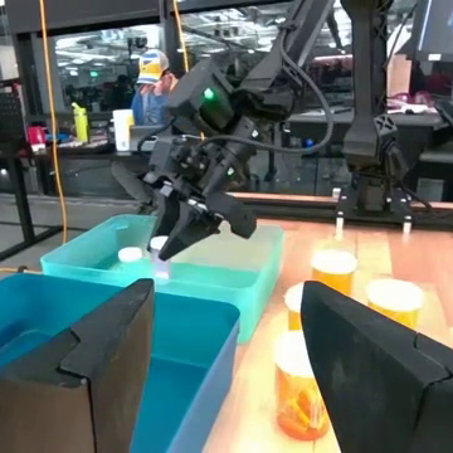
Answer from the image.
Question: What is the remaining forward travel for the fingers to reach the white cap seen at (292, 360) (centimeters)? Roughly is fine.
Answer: 15

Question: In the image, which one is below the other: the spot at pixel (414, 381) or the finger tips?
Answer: the spot at pixel (414, 381)

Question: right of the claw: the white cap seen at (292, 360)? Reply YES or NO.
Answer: YES

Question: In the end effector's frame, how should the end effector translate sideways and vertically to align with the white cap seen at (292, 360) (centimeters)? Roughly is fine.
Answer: right: 6 / down: 13

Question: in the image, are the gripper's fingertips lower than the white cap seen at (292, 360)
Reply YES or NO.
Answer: NO

